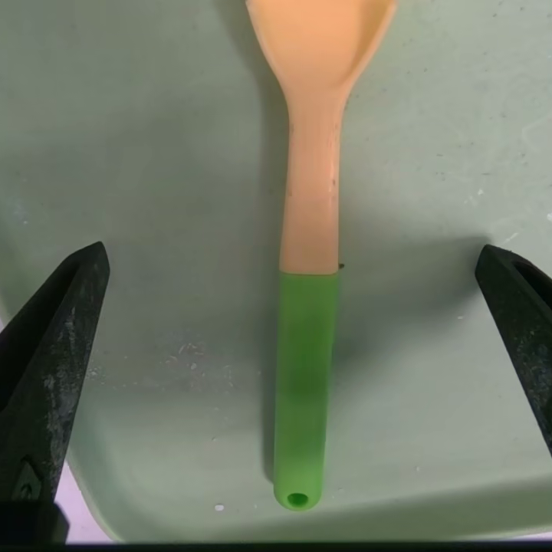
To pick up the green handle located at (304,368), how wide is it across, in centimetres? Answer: About 1.4 cm, judging by the image.
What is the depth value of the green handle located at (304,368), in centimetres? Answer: Estimated at 12.7 cm.
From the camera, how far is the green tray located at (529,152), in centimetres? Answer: 11.7 cm or so.
